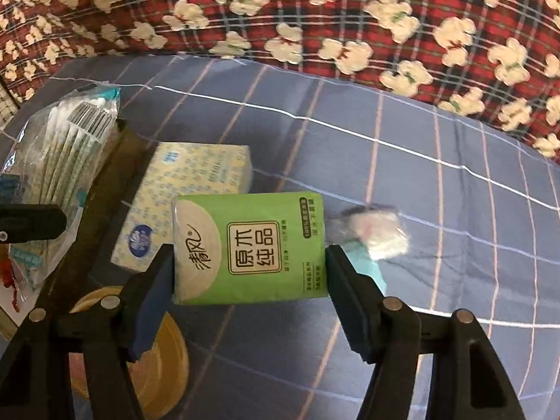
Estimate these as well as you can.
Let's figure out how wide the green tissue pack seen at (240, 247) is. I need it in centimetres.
6.4 cm.
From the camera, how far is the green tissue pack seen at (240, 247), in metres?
0.109 m.
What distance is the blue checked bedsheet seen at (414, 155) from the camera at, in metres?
0.285 m.
